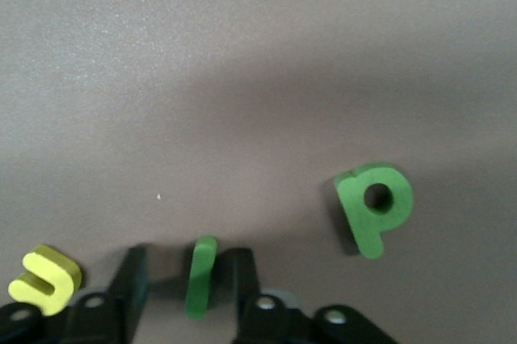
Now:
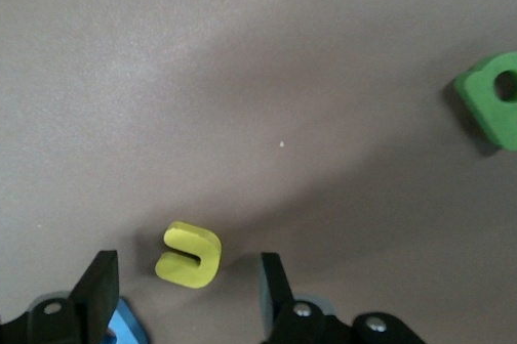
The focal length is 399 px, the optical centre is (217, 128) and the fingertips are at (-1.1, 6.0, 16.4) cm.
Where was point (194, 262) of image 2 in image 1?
[48, 290]
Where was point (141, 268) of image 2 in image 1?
out of view
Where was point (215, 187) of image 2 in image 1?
[89, 222]
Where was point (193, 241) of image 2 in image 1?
[51, 269]
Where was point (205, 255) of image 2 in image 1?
[60, 286]
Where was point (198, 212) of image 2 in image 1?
[66, 241]
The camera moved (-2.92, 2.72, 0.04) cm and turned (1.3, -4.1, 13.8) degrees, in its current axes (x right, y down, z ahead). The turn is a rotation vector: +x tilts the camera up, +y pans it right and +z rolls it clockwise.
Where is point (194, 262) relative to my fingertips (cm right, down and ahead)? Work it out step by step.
Match in image 1: (48, 290)
Lens distortion: small
Without the rotation = (48, 290) rotated by (-1.3, 4.1, -13.8) degrees = (122, 329)
Parallax in x = 122 - 194 = -72 px
Pixels from centre = 122 - 217 = -95 px
Depth = (focal length * move right - pixels from centre * move ahead) / parallax = (399 * (-2.92) - (-95) * 0.04) / (-72) = (-1165.08 - (-3.8)) / (-72) = -1161.28 / (-72) = 16.1 cm
Right of the camera = (x - centre x) * depth / focal length = (194 - 217) * 16.1 / 399 = -0.9 cm
Down from the camera = (y - centre y) * depth / focal length = (262 - 128) * 16.1 / 399 = 5.4 cm
Offset = (right, down, depth) - fingertips = (-0.9, 5.4, 16.1) - (-1.1, 6.0, 16.4) = (0.2, -0.6, -0.3) cm
Would closing now pinch that exact spot? yes
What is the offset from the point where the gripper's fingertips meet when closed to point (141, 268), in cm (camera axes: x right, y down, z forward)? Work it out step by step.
Match in image 1: out of view, so can't triangulate
Estimated depth ~ 16.9 cm
Right of the camera = (x - centre x) * depth / focal length = (141 - 217) * 16.9 / 399 = -3.2 cm
Down from the camera = (y - centre y) * depth / focal length = (268 - 128) * 16.9 / 399 = 5.9 cm
Offset = (right, down, depth) - fingertips = (-3.2, 5.9, 16.9) - (-1.1, 6.0, 16.4) = (-2.1, -0.1, 0.5) cm
Would closing now pinch that exact spot? maybe
